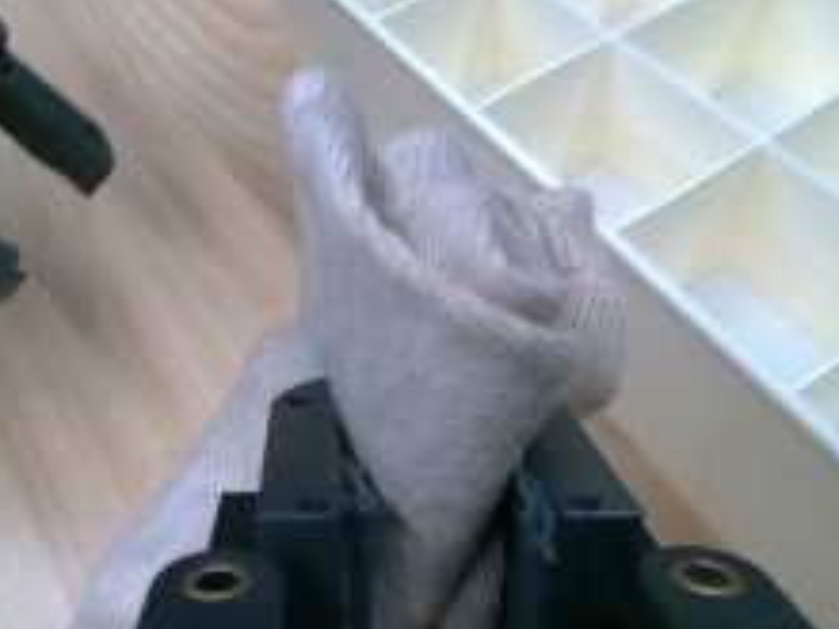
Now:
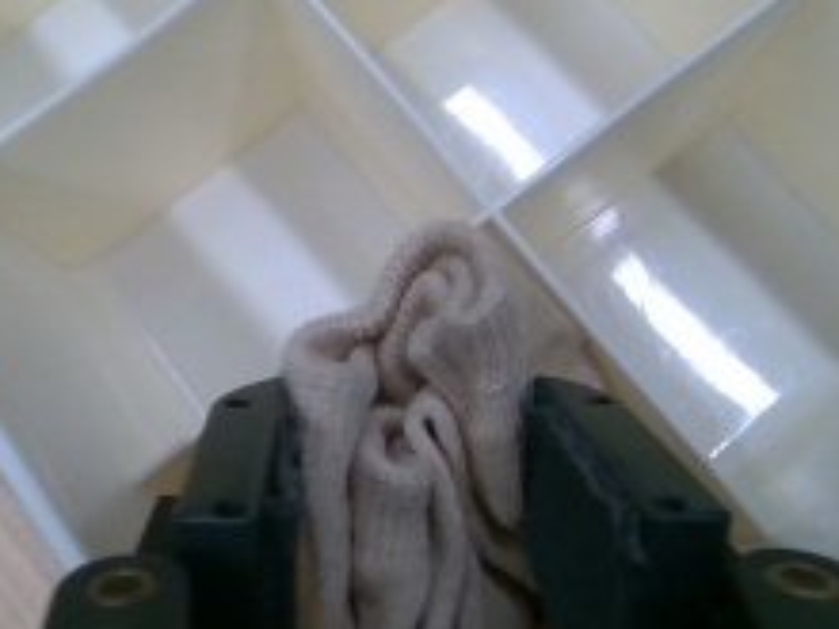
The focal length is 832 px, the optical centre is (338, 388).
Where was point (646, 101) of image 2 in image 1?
out of view
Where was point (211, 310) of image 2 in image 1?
hidden
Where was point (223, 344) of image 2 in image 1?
hidden
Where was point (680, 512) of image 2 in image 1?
on the gripper
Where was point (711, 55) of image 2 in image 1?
out of view
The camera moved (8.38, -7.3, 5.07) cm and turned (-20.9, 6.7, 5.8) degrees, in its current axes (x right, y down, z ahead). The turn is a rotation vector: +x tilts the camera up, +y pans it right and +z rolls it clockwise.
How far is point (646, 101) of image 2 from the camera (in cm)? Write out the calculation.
Same point in image 1: out of view, so can't triangulate
Depth ≈ 12.1 cm
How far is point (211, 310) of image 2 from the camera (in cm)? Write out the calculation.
Same point in image 1: hidden, so can't triangulate
Depth ≈ 16.8 cm
